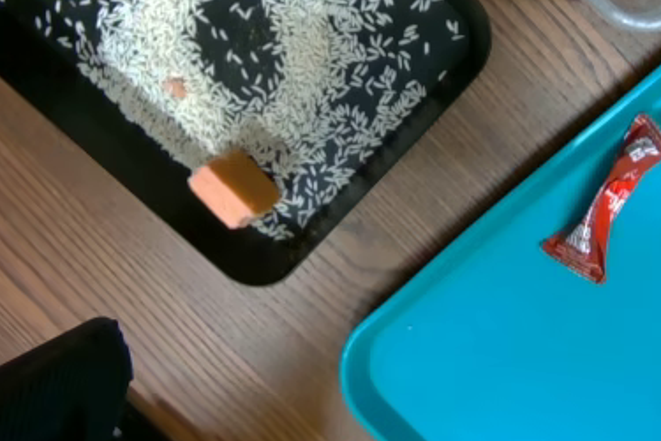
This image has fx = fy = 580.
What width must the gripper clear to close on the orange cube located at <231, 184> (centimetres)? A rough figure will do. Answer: 4 centimetres
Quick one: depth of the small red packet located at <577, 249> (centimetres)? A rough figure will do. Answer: 29 centimetres
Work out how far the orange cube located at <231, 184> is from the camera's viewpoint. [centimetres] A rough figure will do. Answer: 29 centimetres
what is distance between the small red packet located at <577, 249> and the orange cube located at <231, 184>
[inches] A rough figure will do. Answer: 7 inches
